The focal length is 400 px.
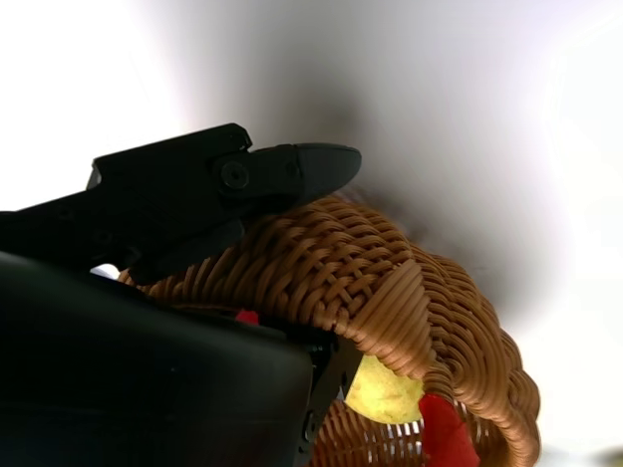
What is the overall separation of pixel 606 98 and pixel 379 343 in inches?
4.48

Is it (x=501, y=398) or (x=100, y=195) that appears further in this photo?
(x=501, y=398)

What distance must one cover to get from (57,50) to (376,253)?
0.593 ft

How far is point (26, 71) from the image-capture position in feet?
0.66

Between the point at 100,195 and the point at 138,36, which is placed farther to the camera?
the point at 138,36

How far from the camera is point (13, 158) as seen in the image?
0.877ft

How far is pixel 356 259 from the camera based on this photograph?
12.1 centimetres

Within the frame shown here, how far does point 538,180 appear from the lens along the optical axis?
0.17 meters

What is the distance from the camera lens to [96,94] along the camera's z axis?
0.662 feet

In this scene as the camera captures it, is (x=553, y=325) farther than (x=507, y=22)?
Yes

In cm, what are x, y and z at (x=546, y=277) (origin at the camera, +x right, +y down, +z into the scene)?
(13.1, 2.4, 21.5)

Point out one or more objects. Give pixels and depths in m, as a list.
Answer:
- woven wall (394,292): 0.122 m

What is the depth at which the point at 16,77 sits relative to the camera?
0.21 meters

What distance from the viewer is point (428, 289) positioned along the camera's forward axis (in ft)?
0.45

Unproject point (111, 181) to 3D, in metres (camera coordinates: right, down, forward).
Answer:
(-0.037, -0.010, 0.073)

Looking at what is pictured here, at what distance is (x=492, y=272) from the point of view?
0.22 metres

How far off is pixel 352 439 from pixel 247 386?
0.21m

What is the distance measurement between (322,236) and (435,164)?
0.09m
